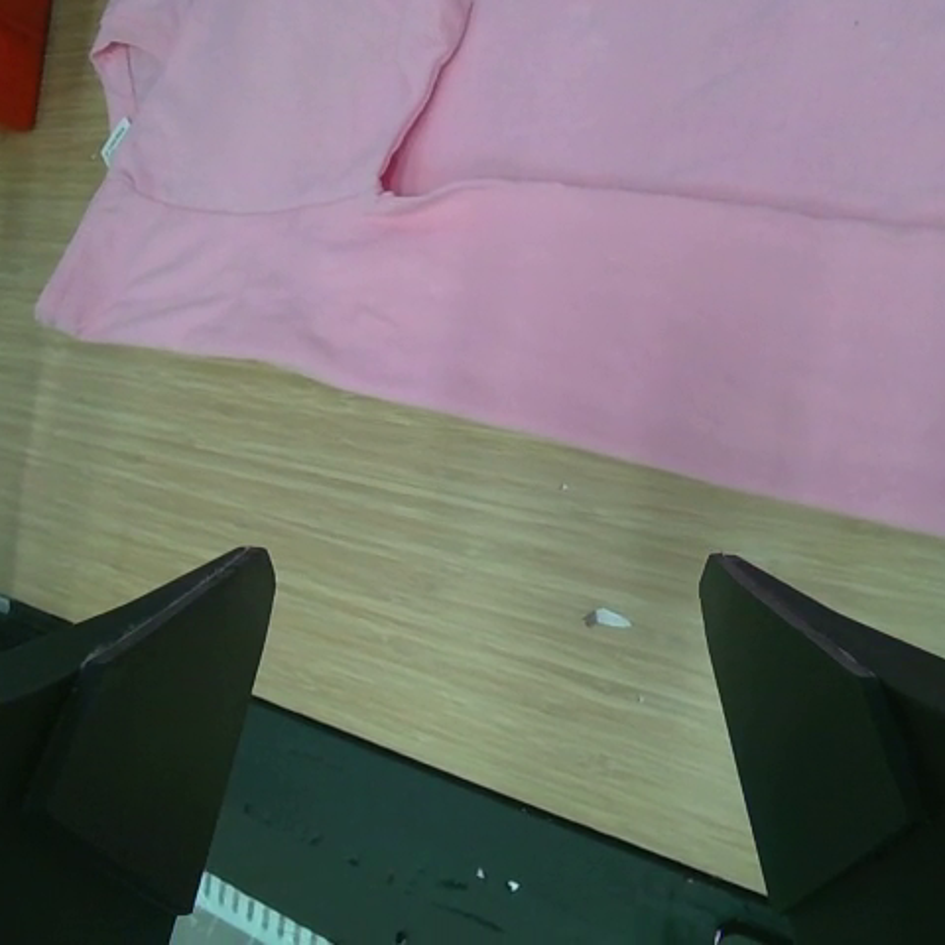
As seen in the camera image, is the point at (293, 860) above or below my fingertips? In the camera image, the point at (293, 860) is below the fingertips.
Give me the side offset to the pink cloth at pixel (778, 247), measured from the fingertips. Just about 0.116 meters to the right.
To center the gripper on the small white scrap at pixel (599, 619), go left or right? Going by the photo, right.
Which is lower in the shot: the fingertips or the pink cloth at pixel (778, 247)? The fingertips are lower in the shot.
